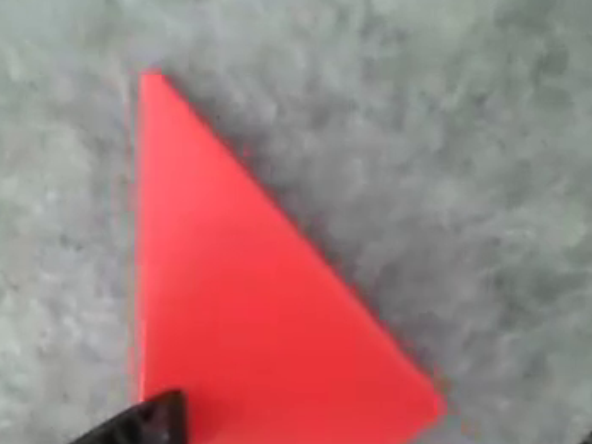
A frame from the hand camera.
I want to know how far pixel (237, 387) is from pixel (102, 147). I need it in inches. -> 1.7 inches or so.
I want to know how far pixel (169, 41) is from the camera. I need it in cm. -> I'd say 11.7 centimetres.
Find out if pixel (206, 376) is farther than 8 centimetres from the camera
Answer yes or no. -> yes
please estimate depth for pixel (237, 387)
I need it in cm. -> Looks like 11.5 centimetres.
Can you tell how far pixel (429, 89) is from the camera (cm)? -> Looks like 12.1 centimetres.
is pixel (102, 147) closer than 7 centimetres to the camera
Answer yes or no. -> no
